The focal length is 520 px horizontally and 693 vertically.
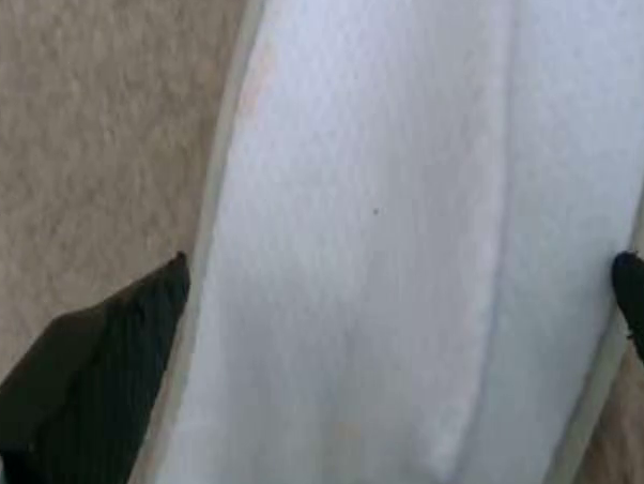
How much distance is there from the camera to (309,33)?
14.0cm

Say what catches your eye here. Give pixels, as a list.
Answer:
- white slipper (426, 212)

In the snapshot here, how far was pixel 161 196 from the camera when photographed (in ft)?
0.517

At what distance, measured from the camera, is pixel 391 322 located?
0.129 metres

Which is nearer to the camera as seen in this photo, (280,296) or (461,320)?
(461,320)

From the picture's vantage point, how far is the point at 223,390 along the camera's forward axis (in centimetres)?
14.7

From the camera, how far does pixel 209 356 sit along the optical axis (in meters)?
0.148

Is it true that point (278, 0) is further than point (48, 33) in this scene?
No

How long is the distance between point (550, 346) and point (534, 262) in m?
0.017

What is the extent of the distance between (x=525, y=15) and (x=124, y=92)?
117mm

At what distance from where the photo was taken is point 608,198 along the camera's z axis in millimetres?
125

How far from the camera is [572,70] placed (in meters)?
0.125

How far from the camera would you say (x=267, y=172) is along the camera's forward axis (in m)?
0.141

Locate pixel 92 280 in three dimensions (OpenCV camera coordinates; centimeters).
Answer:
(-6.9, 0.9, 16.1)

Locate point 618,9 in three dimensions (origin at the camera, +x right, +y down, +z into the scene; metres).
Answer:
(0.074, -0.044, 0.125)

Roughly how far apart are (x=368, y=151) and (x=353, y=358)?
0.040m
